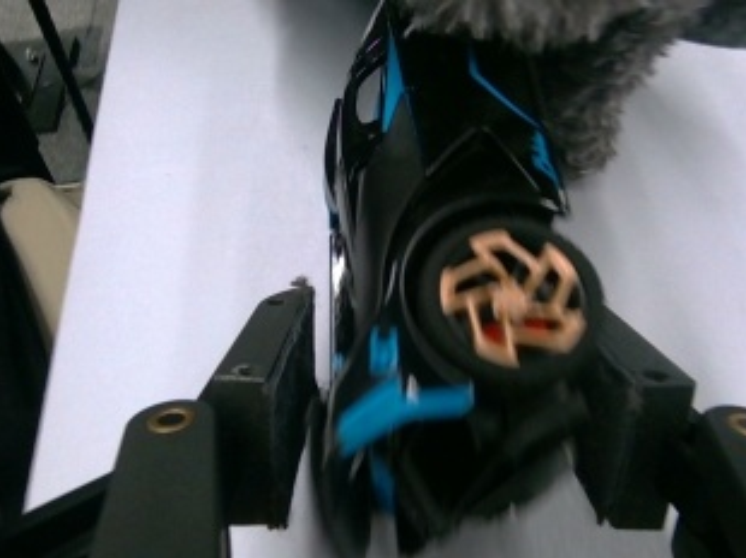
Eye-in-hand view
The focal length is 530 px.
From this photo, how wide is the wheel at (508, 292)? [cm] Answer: 1.9 centimetres
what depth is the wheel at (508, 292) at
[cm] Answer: 5.4 centimetres
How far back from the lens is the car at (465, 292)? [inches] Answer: 2.2 inches
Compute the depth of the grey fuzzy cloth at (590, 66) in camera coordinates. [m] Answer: 0.104 metres
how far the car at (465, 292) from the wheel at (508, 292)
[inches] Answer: 0.2 inches
